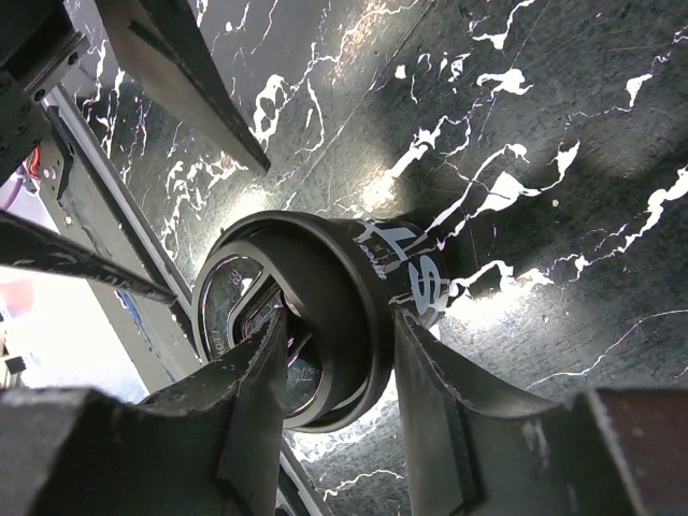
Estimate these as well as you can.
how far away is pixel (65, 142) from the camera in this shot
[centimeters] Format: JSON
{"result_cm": 45.8}
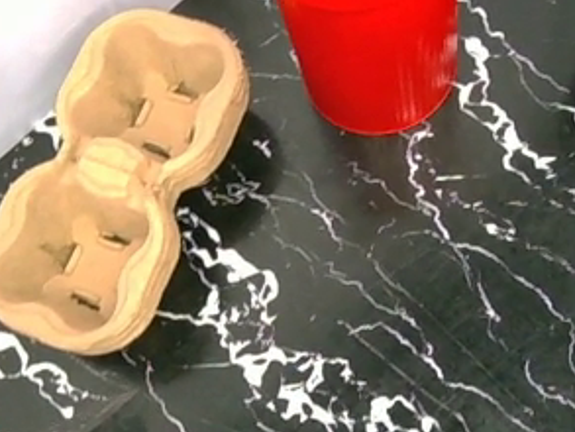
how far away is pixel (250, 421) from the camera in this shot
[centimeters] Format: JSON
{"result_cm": 46.8}
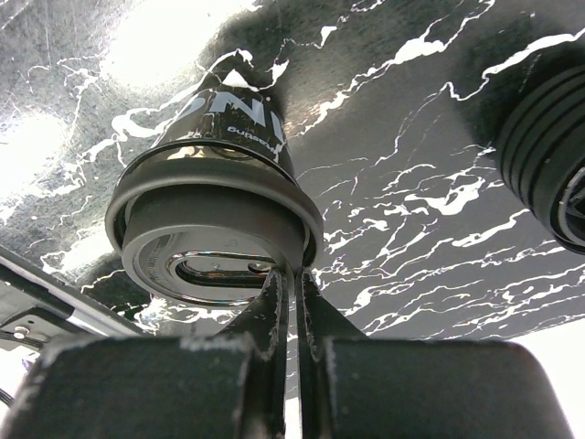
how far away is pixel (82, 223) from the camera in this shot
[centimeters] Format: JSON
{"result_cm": 29.0}
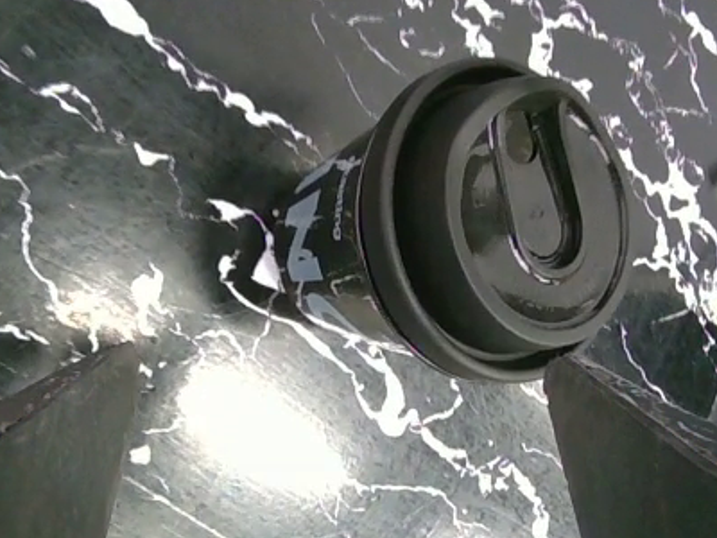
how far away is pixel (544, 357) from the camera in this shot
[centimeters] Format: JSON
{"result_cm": 18.8}
